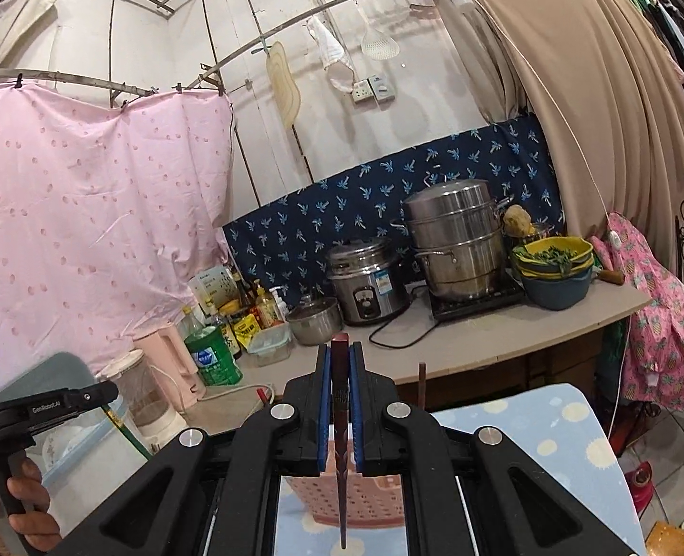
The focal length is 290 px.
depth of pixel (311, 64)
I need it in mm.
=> 1093
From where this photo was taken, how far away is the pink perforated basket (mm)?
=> 298
